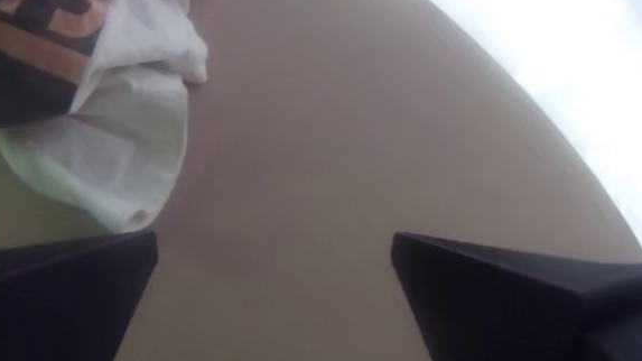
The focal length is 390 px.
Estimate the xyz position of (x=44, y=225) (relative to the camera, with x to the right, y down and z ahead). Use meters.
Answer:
(-0.173, 0.033, 0.198)

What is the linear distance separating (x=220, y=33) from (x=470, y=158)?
240 millimetres

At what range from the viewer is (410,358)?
240 millimetres

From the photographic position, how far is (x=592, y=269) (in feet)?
0.179

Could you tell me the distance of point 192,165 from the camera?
0.806ft

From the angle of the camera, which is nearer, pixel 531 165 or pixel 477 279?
pixel 477 279

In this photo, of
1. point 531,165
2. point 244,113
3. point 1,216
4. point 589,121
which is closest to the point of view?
point 1,216

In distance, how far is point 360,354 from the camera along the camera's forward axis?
0.231 meters

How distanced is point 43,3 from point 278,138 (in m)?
0.180

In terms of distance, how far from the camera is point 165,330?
20.2 centimetres

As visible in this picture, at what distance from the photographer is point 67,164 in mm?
211

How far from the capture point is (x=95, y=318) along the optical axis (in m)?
0.069

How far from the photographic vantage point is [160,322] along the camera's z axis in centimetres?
20.2

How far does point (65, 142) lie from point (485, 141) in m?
0.348

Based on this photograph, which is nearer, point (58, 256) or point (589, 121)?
point (58, 256)

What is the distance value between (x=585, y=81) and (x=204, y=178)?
1.971 ft

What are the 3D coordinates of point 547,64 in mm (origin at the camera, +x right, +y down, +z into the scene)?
(388, -183, 548)

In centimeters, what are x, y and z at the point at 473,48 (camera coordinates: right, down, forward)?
(17.4, -14.2, 39.1)

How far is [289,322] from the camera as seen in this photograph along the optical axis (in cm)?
22.7

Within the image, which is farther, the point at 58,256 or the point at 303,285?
the point at 303,285

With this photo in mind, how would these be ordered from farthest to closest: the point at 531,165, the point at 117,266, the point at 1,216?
the point at 531,165 > the point at 1,216 > the point at 117,266

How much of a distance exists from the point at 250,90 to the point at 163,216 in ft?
0.383

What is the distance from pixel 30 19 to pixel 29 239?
5.37 inches
